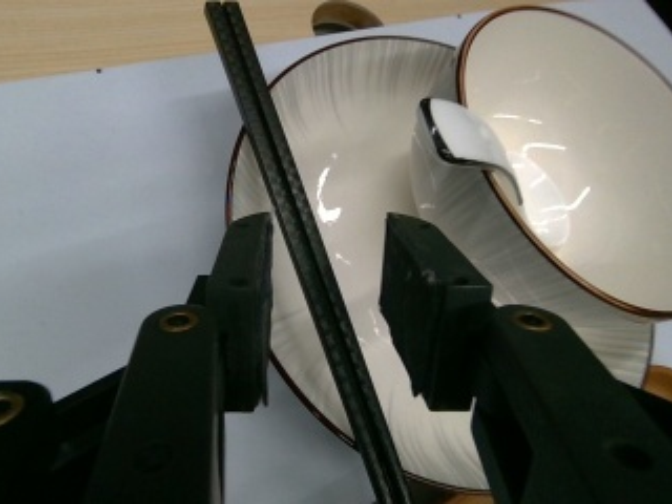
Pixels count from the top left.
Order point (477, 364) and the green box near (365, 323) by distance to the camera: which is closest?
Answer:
Not in this picture.
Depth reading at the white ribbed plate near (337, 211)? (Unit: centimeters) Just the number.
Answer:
18.4
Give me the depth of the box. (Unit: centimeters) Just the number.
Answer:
Not in frame.
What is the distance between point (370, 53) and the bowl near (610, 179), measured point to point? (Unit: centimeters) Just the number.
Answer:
11.0
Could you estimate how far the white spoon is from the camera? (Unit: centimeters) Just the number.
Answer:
10.8
